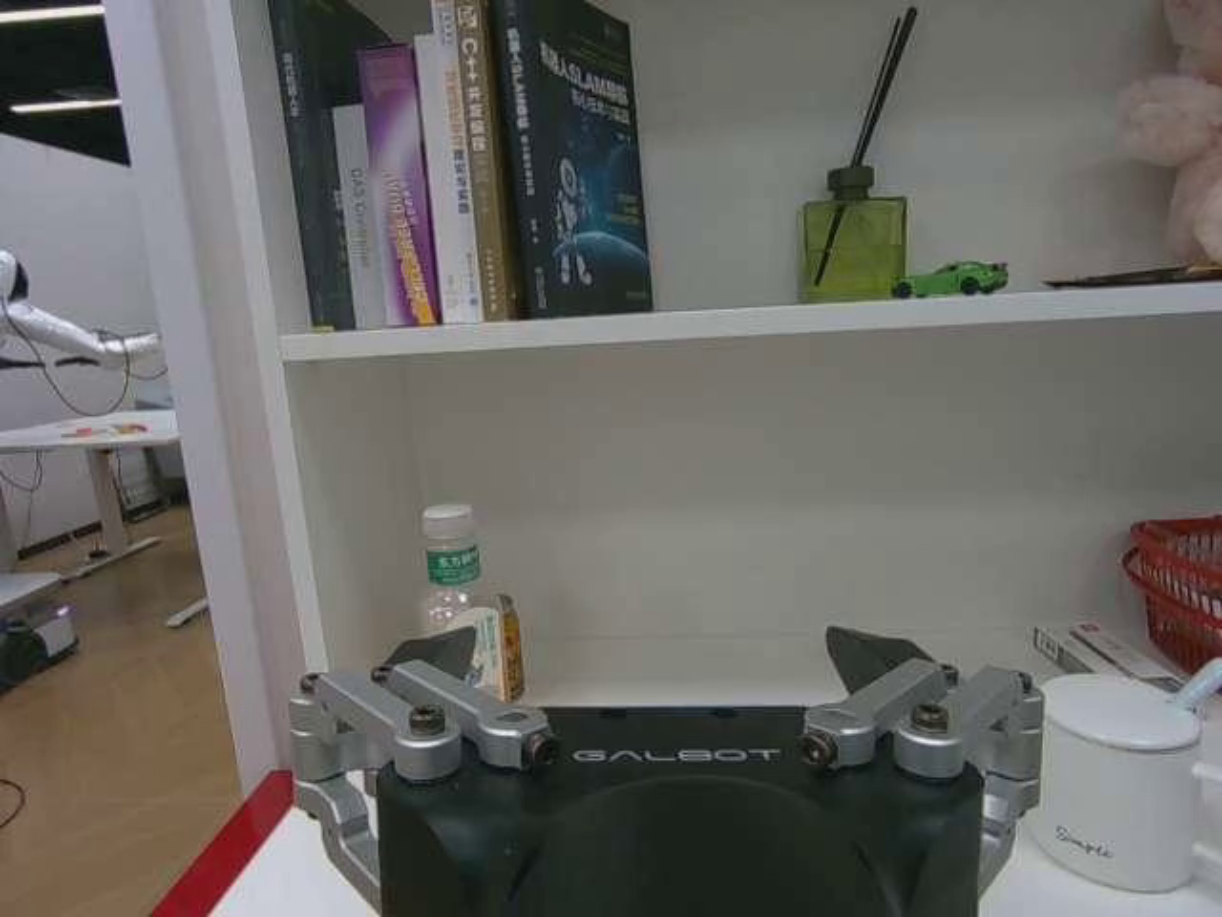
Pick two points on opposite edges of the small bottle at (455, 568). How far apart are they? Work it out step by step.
Real span ≈ 3.8 cm
Edges: (429, 568), (480, 569)
Span in pixels = √((480 - 429)² + (569 - 568)²) = 51 px
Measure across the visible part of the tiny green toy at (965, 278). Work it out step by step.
Real span ≈ 7.0 cm
Edges: (897, 281), (1006, 277)
Span in pixels = √((1006 - 897)² + (281 - 277)²) = 109 px
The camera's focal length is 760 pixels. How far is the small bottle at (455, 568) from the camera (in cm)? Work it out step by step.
Depth = focal length × real span / span in pixels = 760 × 3.8 / 51 = 56.6 cm
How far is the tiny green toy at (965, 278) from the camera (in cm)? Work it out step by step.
Depth = focal length × real span / span in pixels = 760 × 7.0 / 109 = 48.8 cm
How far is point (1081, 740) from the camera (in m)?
0.418
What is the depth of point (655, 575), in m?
0.757
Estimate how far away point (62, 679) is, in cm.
238.0
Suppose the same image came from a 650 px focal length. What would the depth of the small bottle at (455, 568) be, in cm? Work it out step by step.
Depth = focal length × real span / span in pixels = 650 × 3.8 / 51 = 48.4 cm
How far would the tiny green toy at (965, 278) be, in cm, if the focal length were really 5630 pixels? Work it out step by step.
Depth = focal length × real span / span in pixels = 5630 × 7.0 / 109 = 361.6 cm
